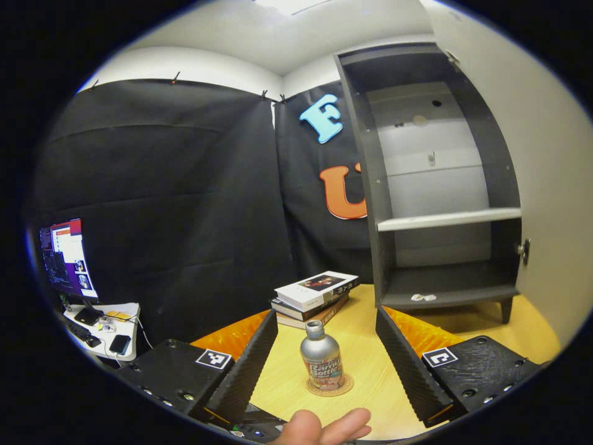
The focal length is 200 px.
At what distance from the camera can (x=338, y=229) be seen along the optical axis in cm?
91.1

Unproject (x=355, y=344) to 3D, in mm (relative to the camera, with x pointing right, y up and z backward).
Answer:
(138, -365, -409)

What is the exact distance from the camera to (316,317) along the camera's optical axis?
53.3 centimetres

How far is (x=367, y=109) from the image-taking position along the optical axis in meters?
0.525

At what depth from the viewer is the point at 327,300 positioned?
1.807ft

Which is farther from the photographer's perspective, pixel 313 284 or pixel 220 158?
pixel 220 158

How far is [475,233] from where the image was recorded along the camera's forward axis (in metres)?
0.441

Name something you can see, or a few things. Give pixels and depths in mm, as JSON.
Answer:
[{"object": "silver metal bottle", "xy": [321, 358], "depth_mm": 237}]

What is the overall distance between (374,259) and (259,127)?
1.074 m

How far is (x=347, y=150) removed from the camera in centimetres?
89.4

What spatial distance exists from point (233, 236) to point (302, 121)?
0.841 m

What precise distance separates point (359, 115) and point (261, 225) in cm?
76.6

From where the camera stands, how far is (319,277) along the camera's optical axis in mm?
696

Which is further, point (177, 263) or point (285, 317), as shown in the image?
point (177, 263)

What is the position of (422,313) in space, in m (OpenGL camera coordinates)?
(0.369, -0.322, -0.452)

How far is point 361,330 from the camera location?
46.4 cm

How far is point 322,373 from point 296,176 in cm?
100.6

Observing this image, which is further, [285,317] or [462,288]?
[285,317]
